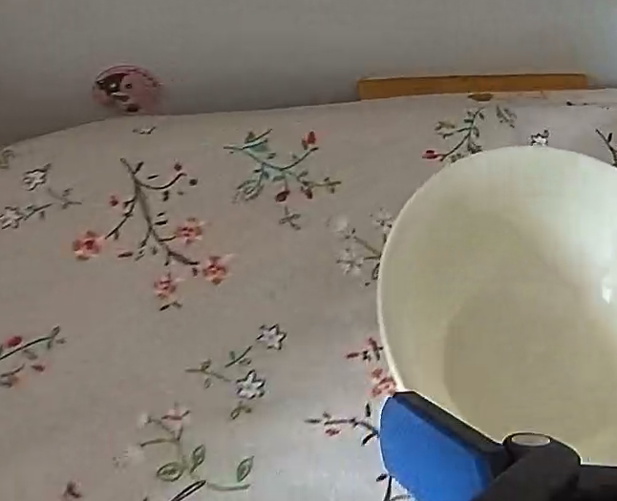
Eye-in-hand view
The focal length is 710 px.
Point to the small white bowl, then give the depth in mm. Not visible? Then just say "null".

549,294, 236 mm

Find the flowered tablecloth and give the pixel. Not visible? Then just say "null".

167,256

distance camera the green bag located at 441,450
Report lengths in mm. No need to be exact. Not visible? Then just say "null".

null

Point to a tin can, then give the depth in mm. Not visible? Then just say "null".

null

